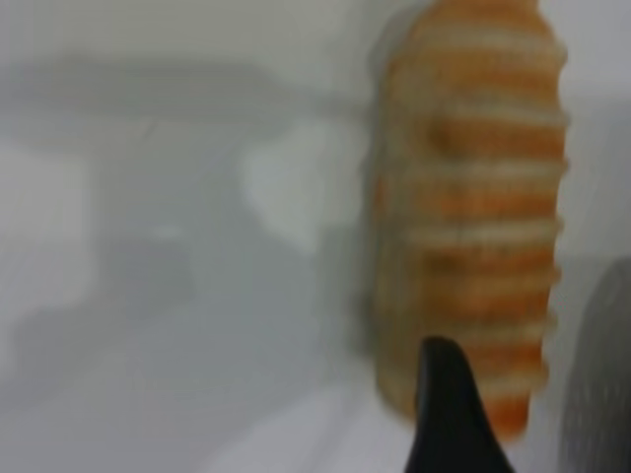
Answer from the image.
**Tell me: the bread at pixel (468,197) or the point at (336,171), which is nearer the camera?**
The bread at pixel (468,197)

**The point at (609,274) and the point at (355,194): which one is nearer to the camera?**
The point at (355,194)

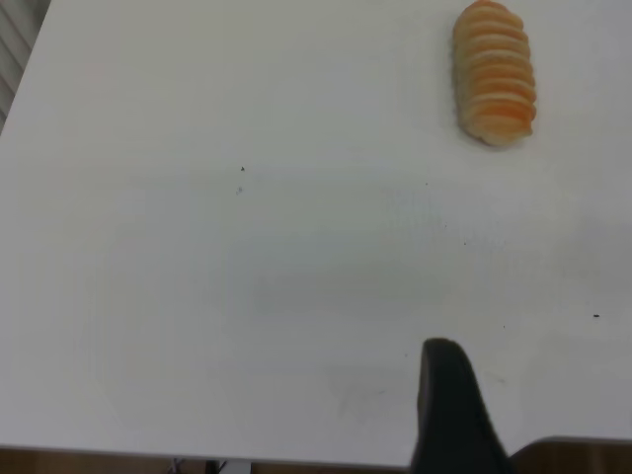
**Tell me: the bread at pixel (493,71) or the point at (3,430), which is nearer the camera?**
The point at (3,430)

